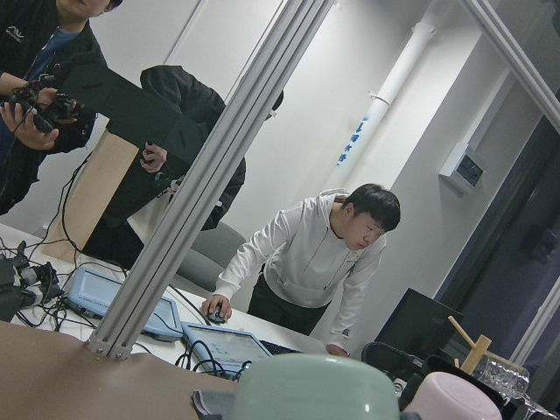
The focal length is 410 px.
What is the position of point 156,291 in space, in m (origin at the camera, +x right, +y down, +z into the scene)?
(-0.210, 0.134, 0.688)

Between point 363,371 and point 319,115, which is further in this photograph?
point 319,115

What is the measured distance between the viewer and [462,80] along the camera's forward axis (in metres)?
2.524

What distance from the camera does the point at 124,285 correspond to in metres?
0.673

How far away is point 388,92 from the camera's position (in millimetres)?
2679

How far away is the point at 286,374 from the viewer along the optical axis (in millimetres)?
189

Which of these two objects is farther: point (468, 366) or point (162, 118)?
point (162, 118)

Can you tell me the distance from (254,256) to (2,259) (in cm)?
100.3

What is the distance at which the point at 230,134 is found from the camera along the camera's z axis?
0.660 meters

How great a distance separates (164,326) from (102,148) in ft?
1.732

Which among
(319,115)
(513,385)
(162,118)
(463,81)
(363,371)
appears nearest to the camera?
(363,371)

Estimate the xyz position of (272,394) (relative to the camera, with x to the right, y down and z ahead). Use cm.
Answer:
(-0.4, 8.4, 18.7)

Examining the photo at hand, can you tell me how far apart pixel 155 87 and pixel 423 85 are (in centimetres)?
189.0

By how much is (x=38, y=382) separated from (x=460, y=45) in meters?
2.815

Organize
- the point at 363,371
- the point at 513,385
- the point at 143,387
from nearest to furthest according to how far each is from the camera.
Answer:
the point at 363,371
the point at 143,387
the point at 513,385

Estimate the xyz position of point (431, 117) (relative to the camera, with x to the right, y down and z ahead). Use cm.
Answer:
(92.6, -58.0, 249.0)

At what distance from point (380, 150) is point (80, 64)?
200.5cm

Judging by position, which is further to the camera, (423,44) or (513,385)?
(423,44)

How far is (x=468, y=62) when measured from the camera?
250.5 centimetres

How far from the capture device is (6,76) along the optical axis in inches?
53.51

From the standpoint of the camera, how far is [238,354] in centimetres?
116.0

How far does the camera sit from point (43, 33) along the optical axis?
1390 mm

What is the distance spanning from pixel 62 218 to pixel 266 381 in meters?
1.138
